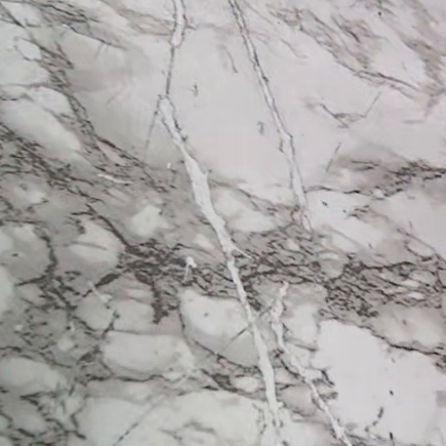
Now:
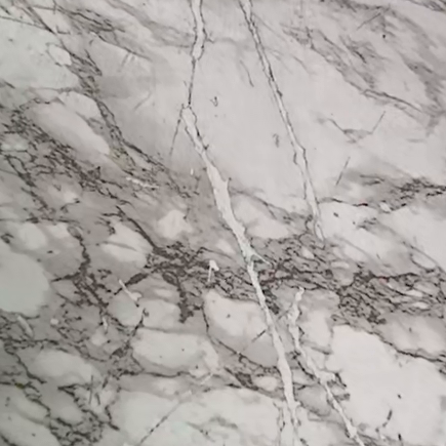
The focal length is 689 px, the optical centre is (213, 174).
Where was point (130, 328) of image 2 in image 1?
[100, 331]
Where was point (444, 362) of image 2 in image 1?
[441, 355]
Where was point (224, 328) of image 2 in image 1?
[201, 328]
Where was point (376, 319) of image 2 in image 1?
[367, 312]
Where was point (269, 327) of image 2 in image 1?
[250, 325]
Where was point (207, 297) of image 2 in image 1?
[183, 296]
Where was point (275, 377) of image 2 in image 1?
[256, 378]
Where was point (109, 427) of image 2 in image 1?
[75, 435]
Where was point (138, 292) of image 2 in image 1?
[109, 293]
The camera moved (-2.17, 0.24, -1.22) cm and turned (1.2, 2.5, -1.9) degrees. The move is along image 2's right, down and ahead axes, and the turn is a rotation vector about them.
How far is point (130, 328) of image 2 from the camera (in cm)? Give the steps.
Same point in image 1: (100, 331)
Lens distortion: small, but non-square pixels can throw off triangulation
Depth ≈ 24.6 cm
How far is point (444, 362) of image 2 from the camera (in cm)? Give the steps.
Same point in image 1: (441, 355)
Lens distortion: small, but non-square pixels can throw off triangulation
Depth ≈ 30.7 cm
